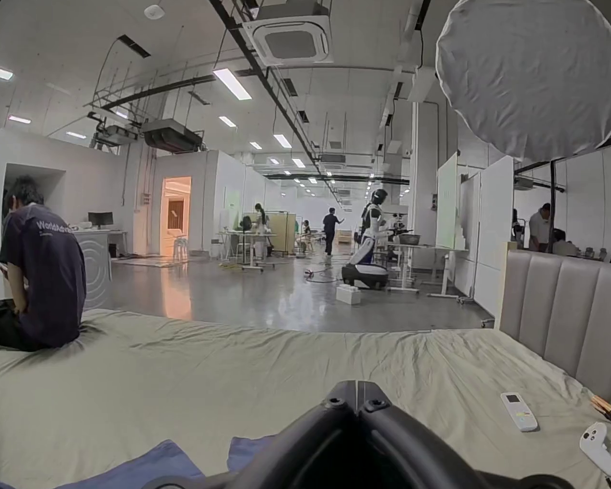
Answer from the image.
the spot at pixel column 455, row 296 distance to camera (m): 3.371
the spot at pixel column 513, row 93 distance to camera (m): 0.782
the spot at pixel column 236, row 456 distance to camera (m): 0.369
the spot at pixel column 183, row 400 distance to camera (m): 0.533
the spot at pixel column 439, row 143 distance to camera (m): 5.511
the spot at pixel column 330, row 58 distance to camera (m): 3.272
